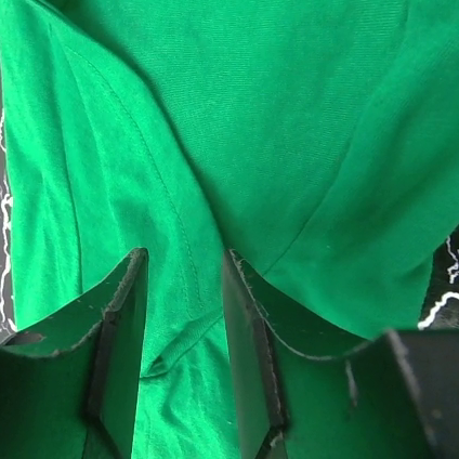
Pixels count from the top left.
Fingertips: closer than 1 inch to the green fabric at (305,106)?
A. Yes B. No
B
